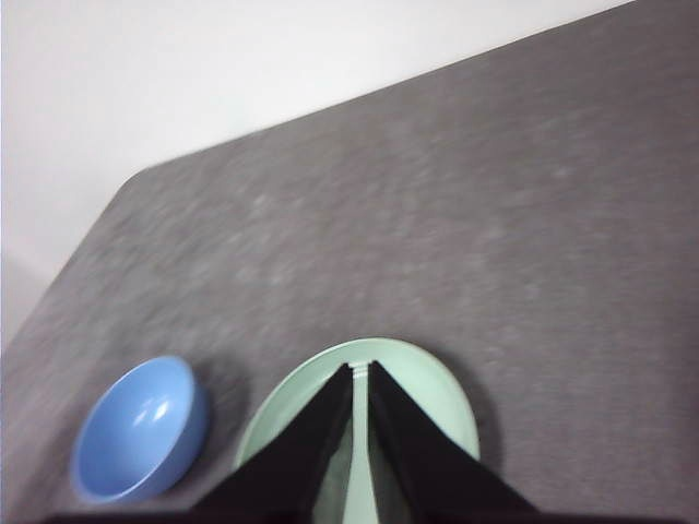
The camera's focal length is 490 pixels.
[request] Is the green plate seen at (418, 371) right of the gripper or left of it?
[reply] right
[request] How far should I advance the hand so its fingertips are level with the green plate seen at (418, 371) in meters? Just the number.
[reply] 0.222
